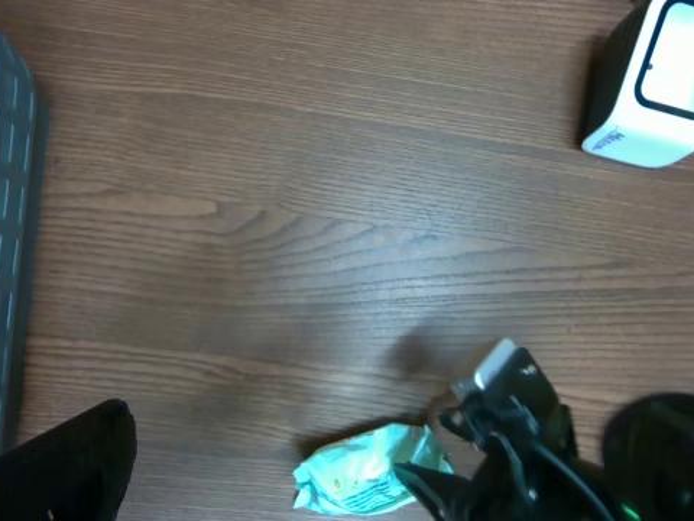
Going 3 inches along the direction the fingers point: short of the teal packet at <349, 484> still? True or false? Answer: True.
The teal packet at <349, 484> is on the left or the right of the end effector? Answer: left
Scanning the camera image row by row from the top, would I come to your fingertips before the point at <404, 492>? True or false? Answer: True.
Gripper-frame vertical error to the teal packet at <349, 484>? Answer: 8.7 inches down.
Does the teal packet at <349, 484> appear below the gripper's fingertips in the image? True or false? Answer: True.
